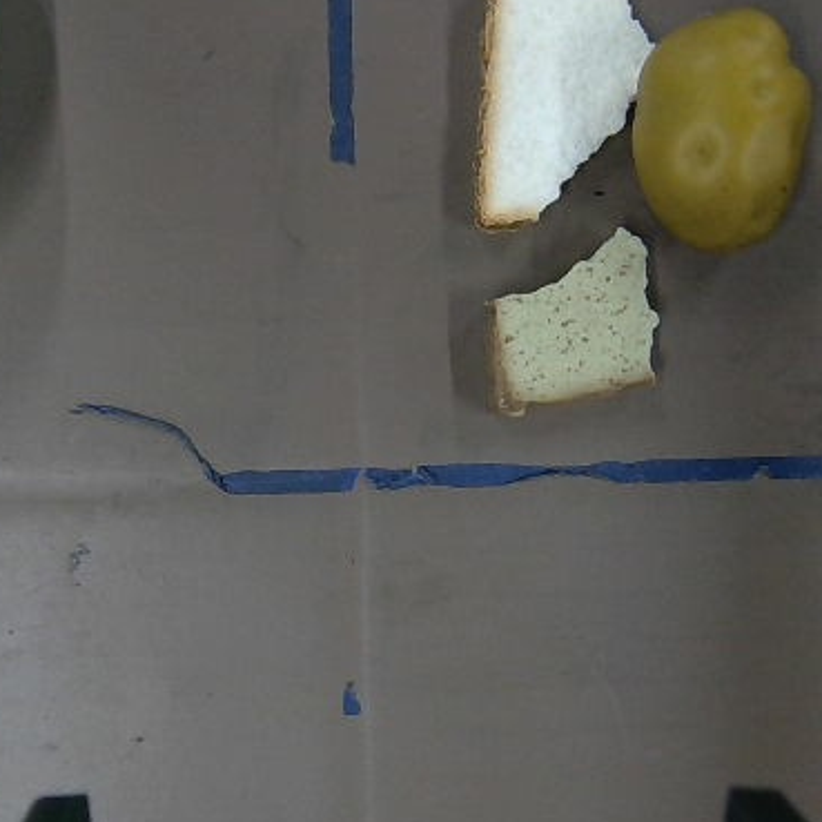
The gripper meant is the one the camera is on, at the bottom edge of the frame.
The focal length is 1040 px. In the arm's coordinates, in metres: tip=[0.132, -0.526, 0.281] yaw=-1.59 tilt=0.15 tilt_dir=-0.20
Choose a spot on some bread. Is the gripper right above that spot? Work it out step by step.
Bread: pixel (562, 43)
Going straight down, the gripper lands at: (341, 600)
Error right in the picture: about 0.095 m
Error up in the picture: about 0.228 m
Picture right, in the arm's axes = (cos(yaw), sin(yaw)) = (cos(-1.59), sin(-1.59)) = (-0.019, -1.000)
Picture up, in the arm's axes = (-sin(yaw), cos(yaw)) = (1.000, -0.019)
Move = error right * picture right + error up * picture up = 0.095 * (-0.019, -1.000) + 0.228 * (1.000, -0.019) = (0.226, -0.099) m
New position = tip + move = (0.132, -0.526) + (0.226, -0.099) = (0.358, -0.625) m
Distance to move = sqrt(0.226^2 + (-0.099)^2) = 0.247 m
Lined up (within 0.02 m)? 0.247 >= 0.02, so no
